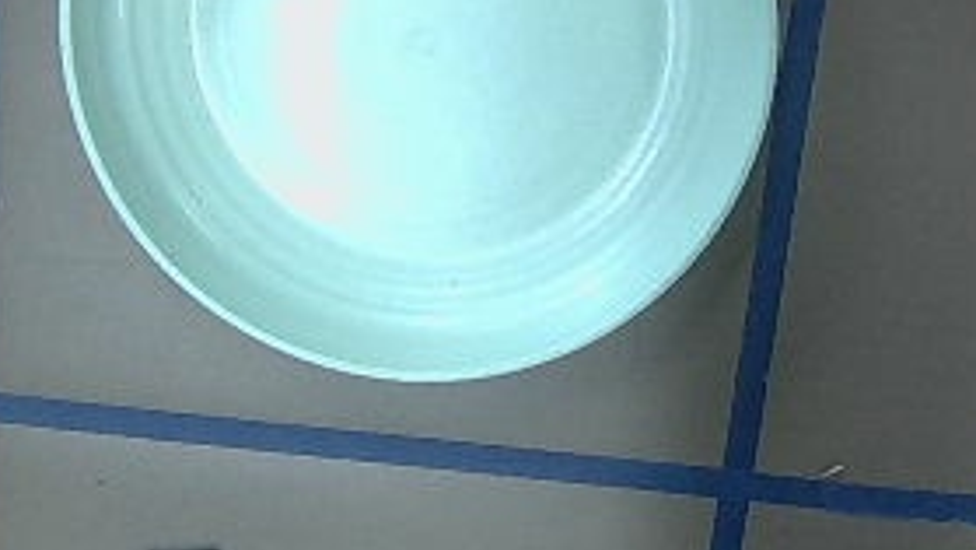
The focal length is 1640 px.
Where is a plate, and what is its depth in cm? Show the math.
Position in the image: (418, 19)
Edge pixels: (57, 28), (778, 28)
Size in pixels = 778 − 57 = 721 px
Physical size ≈ 19.7 cm
Depth = focal length × physical size ÷ size in pixels = 1640 × 19.7 ÷ 721 = 44.8 cm
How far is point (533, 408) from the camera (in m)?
0.503
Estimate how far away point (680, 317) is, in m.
0.496
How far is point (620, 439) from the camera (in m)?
0.506
